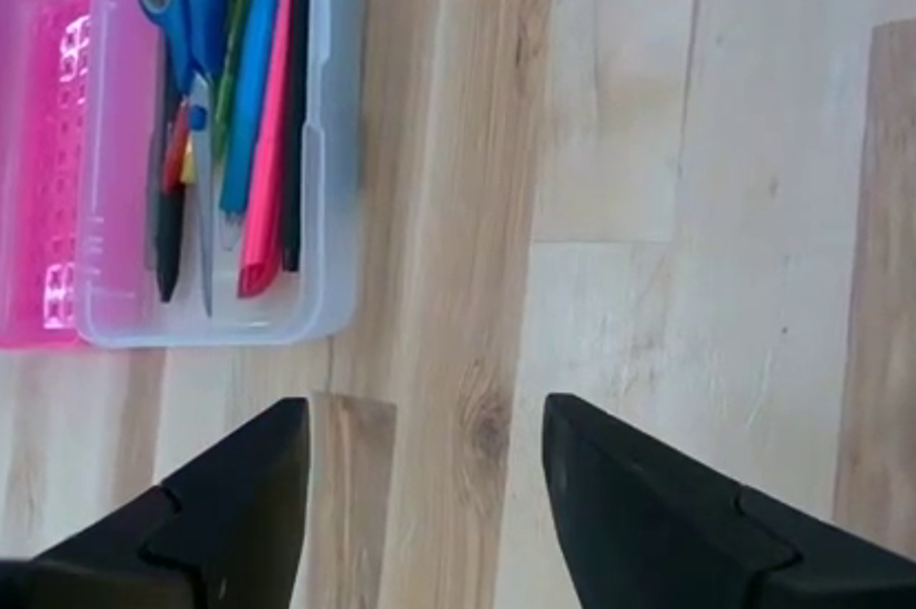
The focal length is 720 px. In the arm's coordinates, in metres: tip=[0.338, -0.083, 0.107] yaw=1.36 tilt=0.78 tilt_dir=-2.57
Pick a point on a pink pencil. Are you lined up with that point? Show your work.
Pink pencil: at (263, 208)
Going straight down, the gripper lands at: (636, 430)
Offset right in the image ≈ -0.132 m
Offset up in the image ≈ 0.086 m
Image right, in the arm's axes = (cos(yaw), sin(yaw)) = (cos(1.36), sin(1.36)) = (0.209, 0.978)
Image up, in the arm's axes = (-sin(yaw), cos(yaw)) = (-0.978, 0.209)
Move = offset right × image right + offset up × image up = -0.132 × (0.209, 0.978) + 0.086 × (-0.978, 0.209) = (-0.112, -0.111) m
Target = tip + move = (0.338, -0.083) + (-0.112, -0.111) = (0.226, -0.194) m
Length of the move = √((-0.112)² + (-0.111)²) = 0.158 m
Lined up (within 0.02 m)? 0.158 ≥ 0.02, so no
